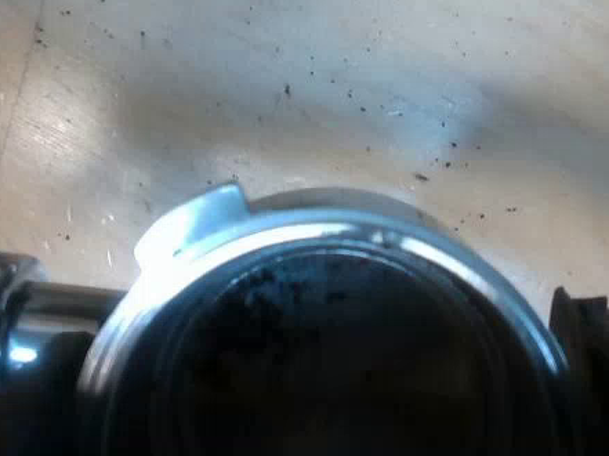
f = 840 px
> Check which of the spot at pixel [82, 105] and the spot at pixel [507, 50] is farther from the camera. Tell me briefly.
That's the spot at pixel [82, 105].
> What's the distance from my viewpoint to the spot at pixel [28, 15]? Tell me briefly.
Estimated at 29.9 cm.
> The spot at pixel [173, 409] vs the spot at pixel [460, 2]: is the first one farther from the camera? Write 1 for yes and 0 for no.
0
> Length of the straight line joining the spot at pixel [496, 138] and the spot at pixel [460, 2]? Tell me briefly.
I get 4.3 cm.
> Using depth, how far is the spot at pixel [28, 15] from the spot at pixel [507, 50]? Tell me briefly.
Approximately 16.6 cm.
